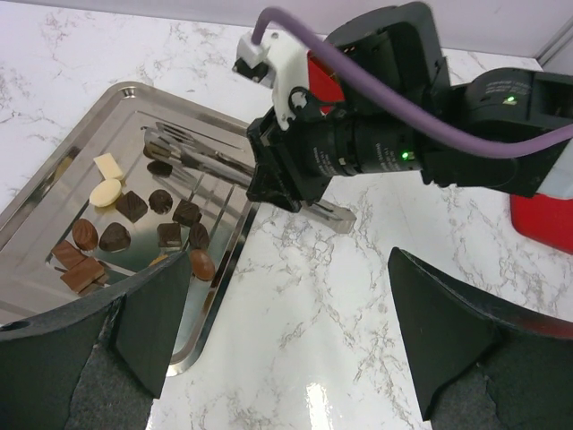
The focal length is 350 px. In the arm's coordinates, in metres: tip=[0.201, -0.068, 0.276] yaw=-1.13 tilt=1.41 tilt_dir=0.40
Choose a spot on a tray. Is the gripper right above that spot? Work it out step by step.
Tray: pixel (42, 212)
Where the gripper would land: (234, 357)
Offset right in the image ≈ -0.233 m
Offset up in the image ≈ 0.146 m
Image right, in the arm's axes = (cos(yaw), sin(yaw)) = (cos(-1.13), sin(-1.13)) = (0.427, -0.904)
Image up, in the arm's axes = (-sin(yaw), cos(yaw)) = (0.904, 0.427)
Move = offset right × image right + offset up × image up = -0.233 × (0.427, -0.904) + 0.146 × (0.904, 0.427) = (0.032, 0.273) m
Target = tip + move = (0.201, -0.068) + (0.032, 0.273) = (0.233, 0.205) m
Length of the move = √(0.032² + 0.273²) = 0.275 m
Lined up (within 0.02 m)? 0.275 ≥ 0.02, so no
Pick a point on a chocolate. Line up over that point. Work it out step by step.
Chocolate: pixel (130, 205)
Where the gripper would land: (234, 357)
Offset right in the image ≈ -0.137 m
Offset up in the image ≈ 0.160 m
Image right, in the arm's axes = (cos(yaw), sin(yaw)) = (cos(-1.13), sin(-1.13)) = (0.427, -0.904)
Image up, in the arm's axes = (-sin(yaw), cos(yaw)) = (0.904, 0.427)
Move = offset right × image right + offset up × image up = -0.137 × (0.427, -0.904) + 0.160 × (0.904, 0.427) = (0.086, 0.192) m
Target = tip + move = (0.201, -0.068) + (0.086, 0.192) = (0.287, 0.124) m
Length of the move = √(0.086² + 0.192²) = 0.210 m
Lined up already (within 0.02 m)? 0.210 ≥ 0.02, so no
